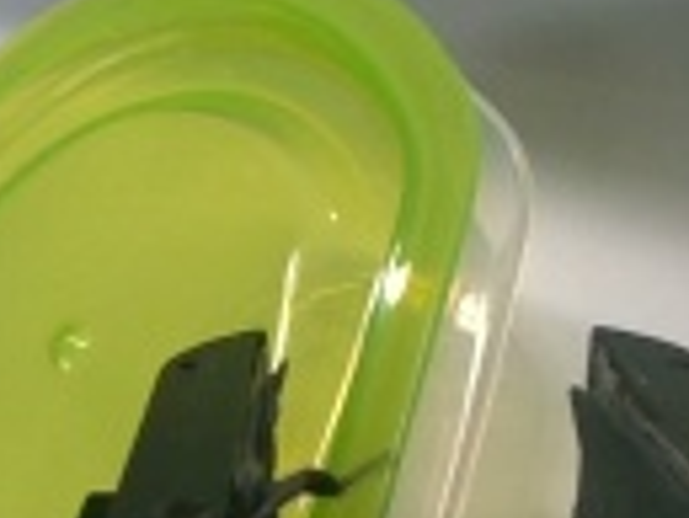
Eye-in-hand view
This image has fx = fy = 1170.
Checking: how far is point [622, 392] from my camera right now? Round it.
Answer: approx. 10 cm
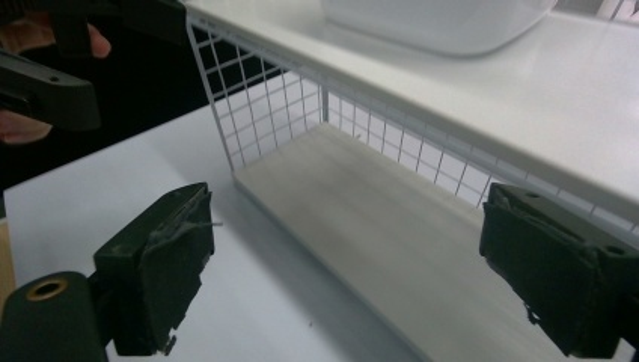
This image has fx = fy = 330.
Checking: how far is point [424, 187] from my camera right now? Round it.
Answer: approx. 36 cm
